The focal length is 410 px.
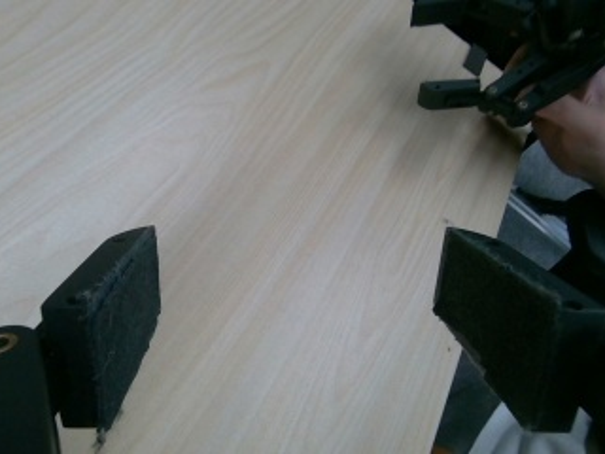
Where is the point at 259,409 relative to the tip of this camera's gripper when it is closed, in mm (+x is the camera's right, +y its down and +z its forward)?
(-23, 94, 111)

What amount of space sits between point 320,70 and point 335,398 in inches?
10.24

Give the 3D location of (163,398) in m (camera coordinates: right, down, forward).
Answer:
(-0.072, 0.088, 0.205)

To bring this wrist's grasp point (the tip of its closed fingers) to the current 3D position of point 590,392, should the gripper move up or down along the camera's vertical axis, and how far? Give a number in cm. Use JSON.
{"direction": "down", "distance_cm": 2.0}

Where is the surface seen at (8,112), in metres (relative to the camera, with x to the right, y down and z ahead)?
(-0.176, -0.069, 0.227)

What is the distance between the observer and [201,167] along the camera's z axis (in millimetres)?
267

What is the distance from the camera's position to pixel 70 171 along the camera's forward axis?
229 mm

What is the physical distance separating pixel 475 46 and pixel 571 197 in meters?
0.19

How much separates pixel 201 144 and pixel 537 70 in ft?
0.81

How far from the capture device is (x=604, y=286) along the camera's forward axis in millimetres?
438

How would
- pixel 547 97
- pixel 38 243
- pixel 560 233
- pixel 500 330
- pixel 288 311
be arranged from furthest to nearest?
pixel 560 233
pixel 547 97
pixel 288 311
pixel 38 243
pixel 500 330

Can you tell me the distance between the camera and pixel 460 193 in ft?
1.20

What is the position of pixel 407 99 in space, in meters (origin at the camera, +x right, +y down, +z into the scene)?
(0.095, -0.118, 0.388)

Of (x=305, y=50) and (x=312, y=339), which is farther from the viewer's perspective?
(x=305, y=50)

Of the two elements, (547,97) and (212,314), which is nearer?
(212,314)

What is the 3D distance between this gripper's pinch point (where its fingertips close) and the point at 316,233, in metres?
0.17

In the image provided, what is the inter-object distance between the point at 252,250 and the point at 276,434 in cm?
10.6

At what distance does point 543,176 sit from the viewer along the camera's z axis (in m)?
1.52

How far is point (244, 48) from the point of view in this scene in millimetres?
328

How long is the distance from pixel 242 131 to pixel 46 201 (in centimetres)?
13.8

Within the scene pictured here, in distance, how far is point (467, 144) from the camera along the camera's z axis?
1.304 ft

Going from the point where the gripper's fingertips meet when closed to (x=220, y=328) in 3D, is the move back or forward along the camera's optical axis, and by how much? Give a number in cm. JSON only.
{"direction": "forward", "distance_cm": 11.8}

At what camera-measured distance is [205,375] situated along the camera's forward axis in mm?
218

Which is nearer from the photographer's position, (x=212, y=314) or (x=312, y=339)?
(x=212, y=314)

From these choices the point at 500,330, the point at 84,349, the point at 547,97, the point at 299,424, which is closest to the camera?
the point at 84,349

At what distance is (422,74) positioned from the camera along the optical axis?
0.41m

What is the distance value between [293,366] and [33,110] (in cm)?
22.1
